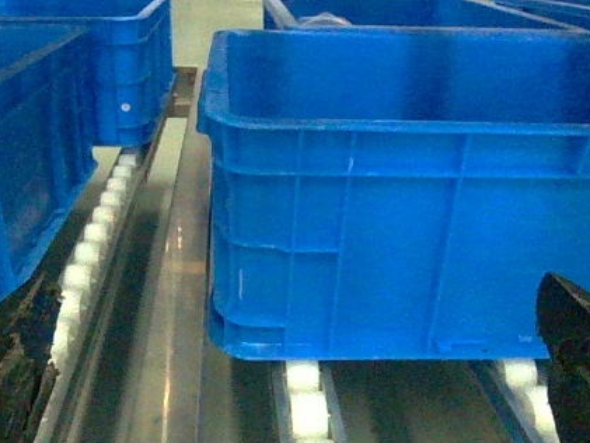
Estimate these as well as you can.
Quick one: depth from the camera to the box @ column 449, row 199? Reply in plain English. That's 31.3 centimetres.
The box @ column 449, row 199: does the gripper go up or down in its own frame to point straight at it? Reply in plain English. It's down.
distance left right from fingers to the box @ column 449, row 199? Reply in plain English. Estimate: 10.1 centimetres right.
